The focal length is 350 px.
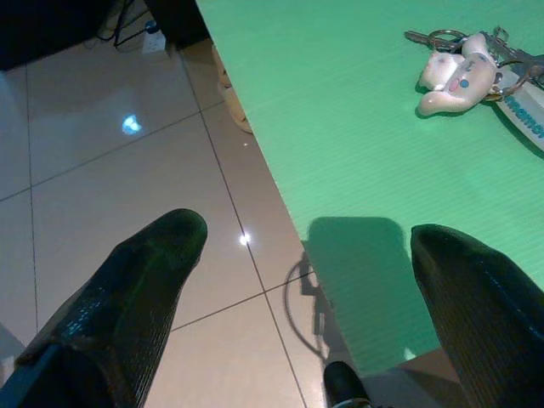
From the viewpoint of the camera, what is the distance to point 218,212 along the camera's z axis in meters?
0.80

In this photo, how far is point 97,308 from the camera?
61mm

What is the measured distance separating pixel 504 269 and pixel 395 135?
0.13 m

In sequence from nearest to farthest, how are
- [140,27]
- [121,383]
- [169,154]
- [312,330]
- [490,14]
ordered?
[121,383], [490,14], [312,330], [169,154], [140,27]

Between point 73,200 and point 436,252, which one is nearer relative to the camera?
point 436,252

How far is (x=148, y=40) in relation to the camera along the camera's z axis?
99.2 centimetres

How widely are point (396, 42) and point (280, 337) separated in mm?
602

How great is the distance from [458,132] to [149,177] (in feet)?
2.62

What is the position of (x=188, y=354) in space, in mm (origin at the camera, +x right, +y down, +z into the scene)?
(-179, 305, 704)

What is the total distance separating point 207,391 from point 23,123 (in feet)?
3.05

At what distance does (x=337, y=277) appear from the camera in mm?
162

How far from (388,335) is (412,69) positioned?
0.15 m

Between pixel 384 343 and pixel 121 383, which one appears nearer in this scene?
pixel 121 383

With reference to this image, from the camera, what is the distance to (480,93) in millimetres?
173

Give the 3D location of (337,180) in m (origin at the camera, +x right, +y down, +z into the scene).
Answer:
(0.032, -0.014, 0.181)

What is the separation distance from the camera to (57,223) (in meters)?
0.87

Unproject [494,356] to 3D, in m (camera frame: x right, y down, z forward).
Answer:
(0.041, 0.028, 0.064)

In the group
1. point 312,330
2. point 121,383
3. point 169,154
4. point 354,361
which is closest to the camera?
point 121,383

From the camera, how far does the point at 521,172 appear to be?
16.7 cm

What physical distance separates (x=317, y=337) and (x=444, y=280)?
64.0 centimetres

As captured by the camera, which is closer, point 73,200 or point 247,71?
point 247,71

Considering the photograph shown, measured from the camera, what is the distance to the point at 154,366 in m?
0.08

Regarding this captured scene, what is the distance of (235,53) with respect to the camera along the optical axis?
0.745 ft
